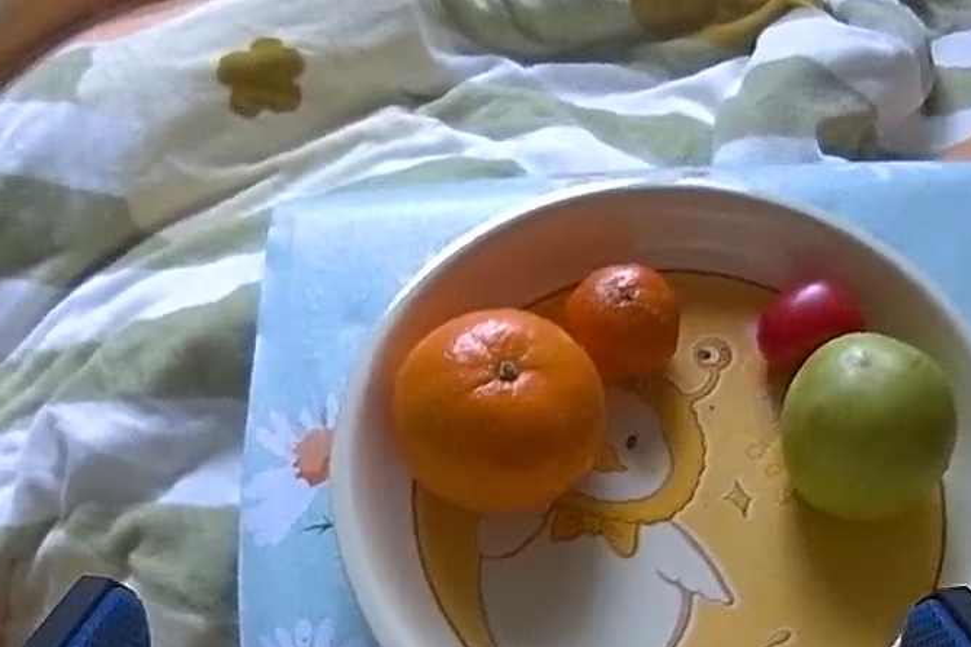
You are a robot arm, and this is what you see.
A guess about which side of the large orange at (x=499, y=409) the red cherry tomato at (x=806, y=317) is on turned out incorrect. Which side was guessed, left or right? Return JSON.
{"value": "left"}
When the large orange at (x=499, y=409) and the red cherry tomato at (x=806, y=317) are slid together sideways, which edge of the large orange at (x=499, y=409) makes contact, left or right? Return JSON.
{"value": "right"}
